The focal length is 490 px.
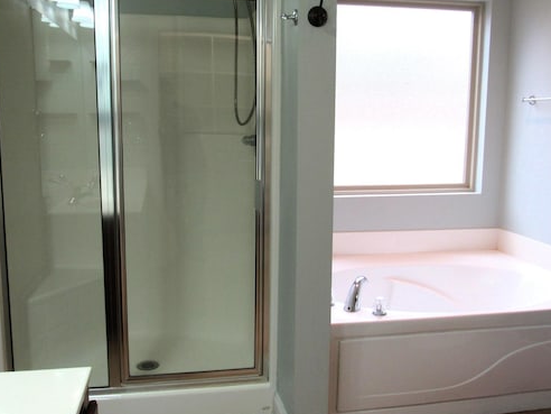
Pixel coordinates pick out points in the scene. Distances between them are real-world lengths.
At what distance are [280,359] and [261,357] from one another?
5.6 inches

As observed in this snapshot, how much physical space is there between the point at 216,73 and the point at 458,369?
5.76 feet

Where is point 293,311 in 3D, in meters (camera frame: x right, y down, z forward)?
(0.07, 0.41, 1.95)

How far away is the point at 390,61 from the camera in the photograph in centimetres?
302

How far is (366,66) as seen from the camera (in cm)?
299

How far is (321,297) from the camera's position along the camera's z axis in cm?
192

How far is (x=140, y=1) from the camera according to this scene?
2.11m

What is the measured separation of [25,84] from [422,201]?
2264 millimetres

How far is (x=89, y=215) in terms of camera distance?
228 cm

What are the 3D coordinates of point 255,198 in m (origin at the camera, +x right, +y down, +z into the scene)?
(-0.09, -0.04, 2.28)

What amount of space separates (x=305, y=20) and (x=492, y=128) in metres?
1.85

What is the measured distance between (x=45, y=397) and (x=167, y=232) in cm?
160

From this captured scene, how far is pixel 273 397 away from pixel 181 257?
83cm

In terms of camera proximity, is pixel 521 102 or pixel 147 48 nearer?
pixel 147 48

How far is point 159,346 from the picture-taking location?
246 centimetres

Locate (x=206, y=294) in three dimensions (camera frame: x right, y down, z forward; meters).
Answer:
(-0.35, 0.44, 2.52)

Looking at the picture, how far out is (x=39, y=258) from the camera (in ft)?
7.57

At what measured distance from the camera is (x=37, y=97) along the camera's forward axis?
2166mm

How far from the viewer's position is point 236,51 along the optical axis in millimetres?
2312

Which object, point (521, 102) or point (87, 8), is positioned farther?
point (521, 102)

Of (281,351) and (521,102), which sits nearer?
(281,351)
